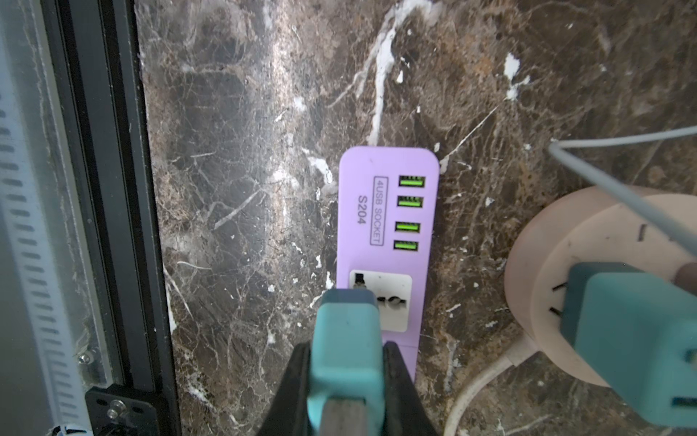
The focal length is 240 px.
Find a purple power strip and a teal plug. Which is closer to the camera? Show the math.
Purple power strip: pixel (371, 167), depth ≈ 11.8 cm
Teal plug: pixel (630, 315), depth ≈ 9.0 cm
Comparison: 9.0 < 11.8
Closer to the camera: teal plug
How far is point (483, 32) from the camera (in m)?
0.13
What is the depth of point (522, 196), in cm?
14.3
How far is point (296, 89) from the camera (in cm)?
14.4
